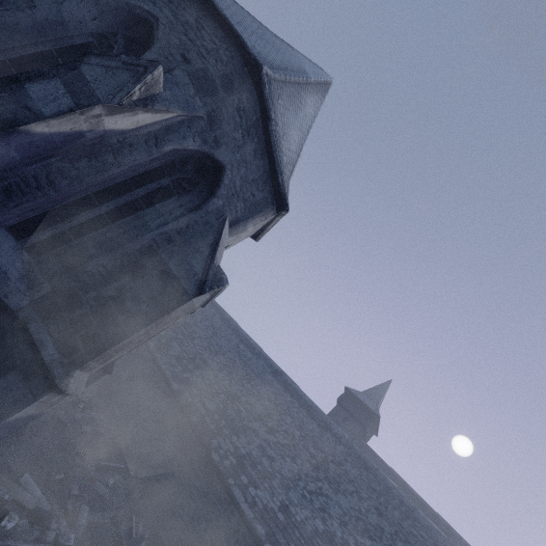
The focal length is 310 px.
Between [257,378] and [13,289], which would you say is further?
[257,378]

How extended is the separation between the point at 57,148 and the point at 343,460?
17909 millimetres

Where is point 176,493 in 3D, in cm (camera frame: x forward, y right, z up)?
(1195, -367, -837)

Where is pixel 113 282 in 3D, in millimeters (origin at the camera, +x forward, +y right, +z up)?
(5780, -2915, -165)

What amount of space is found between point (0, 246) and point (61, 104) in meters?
2.57

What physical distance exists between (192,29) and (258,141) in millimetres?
2059

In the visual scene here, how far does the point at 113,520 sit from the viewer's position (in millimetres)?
8494

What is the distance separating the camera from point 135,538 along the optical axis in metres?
8.46

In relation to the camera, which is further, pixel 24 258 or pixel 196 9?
pixel 196 9

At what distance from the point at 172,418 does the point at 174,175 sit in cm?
1214

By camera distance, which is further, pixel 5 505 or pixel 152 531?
pixel 152 531

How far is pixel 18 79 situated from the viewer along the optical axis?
11.0 feet

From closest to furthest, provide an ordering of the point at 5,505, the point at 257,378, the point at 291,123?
1. the point at 5,505
2. the point at 291,123
3. the point at 257,378

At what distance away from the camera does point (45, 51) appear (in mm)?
4997

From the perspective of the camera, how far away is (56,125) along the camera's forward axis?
3694 mm

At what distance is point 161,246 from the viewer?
6115mm

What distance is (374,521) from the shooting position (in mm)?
13158

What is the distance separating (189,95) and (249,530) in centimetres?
1279

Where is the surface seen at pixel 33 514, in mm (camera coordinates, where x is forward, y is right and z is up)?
(5731, -4277, -4318)

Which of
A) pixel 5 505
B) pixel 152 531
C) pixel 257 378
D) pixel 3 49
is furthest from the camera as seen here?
pixel 257 378

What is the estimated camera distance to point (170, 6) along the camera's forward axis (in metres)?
5.34

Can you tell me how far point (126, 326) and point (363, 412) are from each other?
29.5 meters

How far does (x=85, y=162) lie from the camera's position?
15.1 feet
